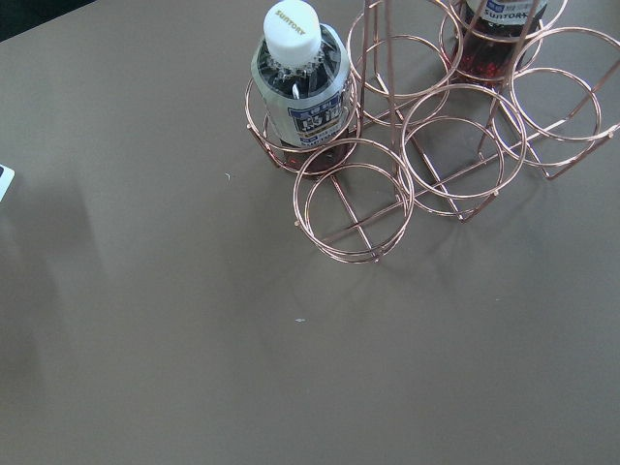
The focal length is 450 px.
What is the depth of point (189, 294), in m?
0.447
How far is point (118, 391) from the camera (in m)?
0.440
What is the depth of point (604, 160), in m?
0.414
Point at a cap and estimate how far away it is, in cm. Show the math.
Position in the image: (292, 26)
Endpoints: (264, 33), (320, 33)
Apparent size = 320 - 264 = 56 px
Actual size ≈ 2.9 cm
Distance = focal length * actual size / apparent size = 450 * 2.9 / 56 = 23.3 cm
